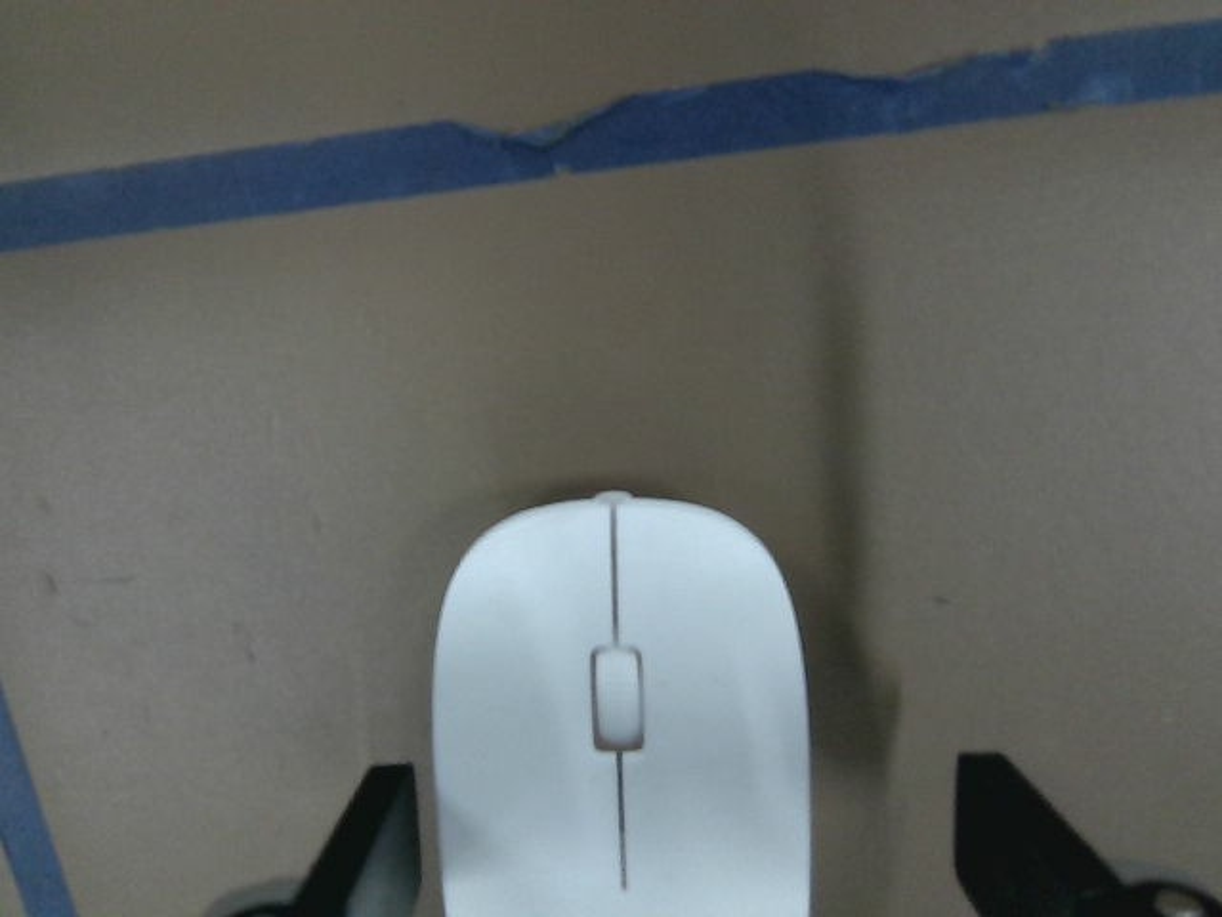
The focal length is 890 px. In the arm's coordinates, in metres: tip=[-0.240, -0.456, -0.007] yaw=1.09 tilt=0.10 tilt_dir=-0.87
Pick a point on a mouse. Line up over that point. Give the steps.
Mouse: pixel (621, 725)
Spot straight below the gripper: (680, 778)
Error right in the image ≈ -0.010 m
Error up in the image ≈ 0.023 m
Image right, in the arm's axes = (cos(yaw), sin(yaw)) = (cos(1.09), sin(1.09)) = (0.462, 0.887)
Image up, in the arm's axes = (-sin(yaw), cos(yaw)) = (-0.887, 0.462)
Move = error right × image right + error up × image up = -0.010 × (0.462, 0.887) + 0.023 × (-0.887, 0.462) = (-0.025, 0.002) m
Target = tip + move = (-0.240, -0.456) + (-0.025, 0.002) = (-0.265, -0.454) m
Distance to move = √((-0.025)² + 0.002²) = 0.025 m
Lined up before moving (within 0.02 m)? 0.025 ≥ 0.02, so no
